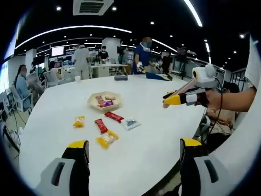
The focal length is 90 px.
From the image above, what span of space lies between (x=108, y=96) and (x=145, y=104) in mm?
260

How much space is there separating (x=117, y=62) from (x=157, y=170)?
5.082 m

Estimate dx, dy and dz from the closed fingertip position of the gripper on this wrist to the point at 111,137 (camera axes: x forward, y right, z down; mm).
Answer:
(153, -72, 81)

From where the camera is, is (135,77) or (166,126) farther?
(135,77)

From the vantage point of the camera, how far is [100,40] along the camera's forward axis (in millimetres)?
4823

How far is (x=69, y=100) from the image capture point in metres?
0.488

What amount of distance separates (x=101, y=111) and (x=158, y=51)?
607.4 cm

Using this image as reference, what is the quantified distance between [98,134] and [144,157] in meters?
0.190

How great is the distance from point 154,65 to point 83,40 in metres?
5.916

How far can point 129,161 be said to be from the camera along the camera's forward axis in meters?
0.214

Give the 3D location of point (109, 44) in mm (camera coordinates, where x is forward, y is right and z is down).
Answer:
(4802, -1540, -3689)

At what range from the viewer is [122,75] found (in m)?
1.026

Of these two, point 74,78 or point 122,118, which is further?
point 74,78

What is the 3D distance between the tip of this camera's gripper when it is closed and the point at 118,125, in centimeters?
24.8

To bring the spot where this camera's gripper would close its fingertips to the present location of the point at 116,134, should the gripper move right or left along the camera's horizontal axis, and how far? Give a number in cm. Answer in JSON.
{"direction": "left", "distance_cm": 6.1}

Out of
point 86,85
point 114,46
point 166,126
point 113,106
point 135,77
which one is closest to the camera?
point 166,126

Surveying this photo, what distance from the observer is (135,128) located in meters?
0.351

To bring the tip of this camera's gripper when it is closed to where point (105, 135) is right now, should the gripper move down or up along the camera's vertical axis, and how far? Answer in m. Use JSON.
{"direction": "down", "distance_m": 0.076}

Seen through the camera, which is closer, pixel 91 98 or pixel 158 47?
pixel 91 98

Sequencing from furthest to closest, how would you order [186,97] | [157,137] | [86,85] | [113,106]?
1. [86,85]
2. [113,106]
3. [157,137]
4. [186,97]

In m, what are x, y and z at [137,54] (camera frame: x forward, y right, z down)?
(1.489, 0.083, -0.882)

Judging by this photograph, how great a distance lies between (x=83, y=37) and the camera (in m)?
3.751

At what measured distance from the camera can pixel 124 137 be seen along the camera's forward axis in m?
0.303

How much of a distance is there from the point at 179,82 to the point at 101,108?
1401 mm

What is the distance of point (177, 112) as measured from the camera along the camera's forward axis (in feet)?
1.577

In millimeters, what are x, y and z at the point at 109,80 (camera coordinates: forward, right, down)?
(993, -280, -240)

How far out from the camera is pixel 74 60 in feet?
5.791
